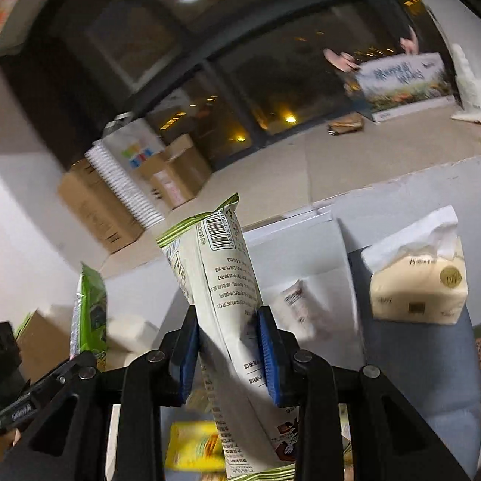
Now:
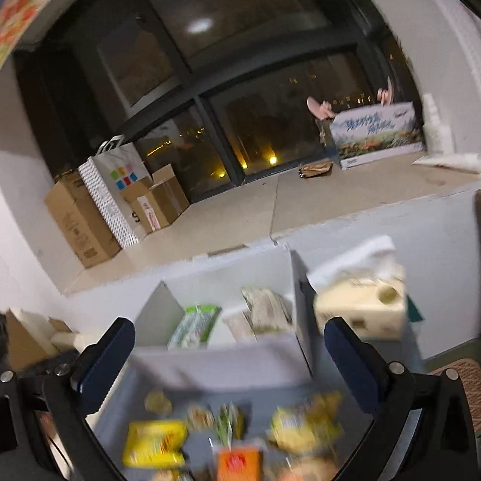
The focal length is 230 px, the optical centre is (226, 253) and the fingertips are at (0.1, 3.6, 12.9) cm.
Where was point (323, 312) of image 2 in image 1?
[382, 295]
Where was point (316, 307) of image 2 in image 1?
[372, 291]
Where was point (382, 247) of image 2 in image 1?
[445, 221]
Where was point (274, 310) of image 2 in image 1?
[320, 290]
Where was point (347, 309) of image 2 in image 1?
[408, 293]
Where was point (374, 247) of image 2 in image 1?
[437, 220]
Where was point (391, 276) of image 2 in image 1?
[453, 253]
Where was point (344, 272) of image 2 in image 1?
[403, 249]
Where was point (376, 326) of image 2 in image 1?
[436, 312]
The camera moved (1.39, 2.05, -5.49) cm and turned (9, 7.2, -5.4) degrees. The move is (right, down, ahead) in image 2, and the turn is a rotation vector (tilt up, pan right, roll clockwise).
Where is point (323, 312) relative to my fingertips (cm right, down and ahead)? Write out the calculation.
In image 1: (382, 295)
Lens distortion: too large to triangulate
Depth by eye ≈ 29.5 cm
Right of the camera ≈ 13.6 cm
Down from the camera ≈ 8.2 cm
From the fingertips = (right, down, depth) − fingertips = (13.6, 8.2, 29.5) − (0.1, 3.6, 12.9) = (13.5, 4.6, 16.6) cm
Between the fingers? no
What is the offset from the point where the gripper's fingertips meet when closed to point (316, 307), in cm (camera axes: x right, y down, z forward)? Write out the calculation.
In image 1: (372, 291)
Lens distortion: large, but it has little effect on this depth
Corrected for the turn = (372, 291) rotated by (-9, -7.2, 5.4) degrees = (334, 338)
Shift in y = 338 − 307 = 31 px
Pixels from centre = 338 − 253 = 85 px
Depth = (focal length × move down − pixels from centre × move ahead) / shift = (230 × 2.05 − 85 × (-5.49)) / 31 = (471.5 − (-466.65)) / 31 = 938.15 / 31 = 30.3 cm
Right of the camera ≈ 12.7 cm
Down from the camera ≈ 7.7 cm
From the fingertips = (right, down, depth) − fingertips = (12.7, 7.7, 30.3) − (0.1, 3.6, 12.9) = (12.6, 4.1, 17.4) cm
Between the fingers? no
